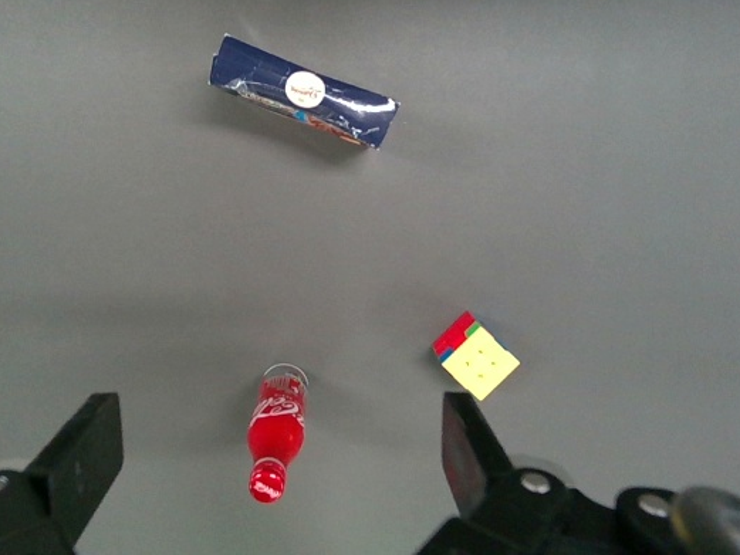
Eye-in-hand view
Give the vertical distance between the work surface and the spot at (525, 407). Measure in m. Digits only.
0.000

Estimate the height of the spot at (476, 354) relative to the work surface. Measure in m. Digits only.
0.048

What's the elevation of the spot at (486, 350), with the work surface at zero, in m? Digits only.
0.049

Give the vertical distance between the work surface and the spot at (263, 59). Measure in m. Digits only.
0.123

